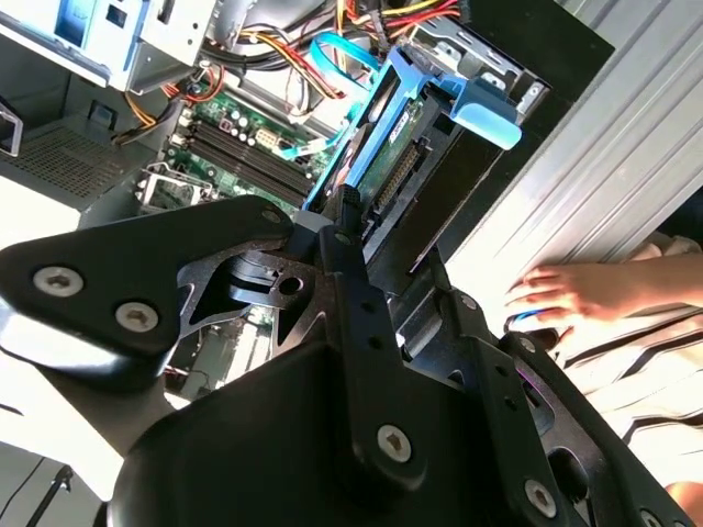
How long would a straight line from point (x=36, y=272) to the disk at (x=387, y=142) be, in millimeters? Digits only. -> 115
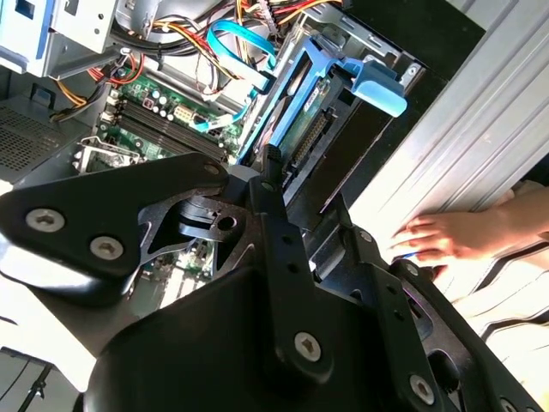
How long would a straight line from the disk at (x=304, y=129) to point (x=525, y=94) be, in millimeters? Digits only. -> 401
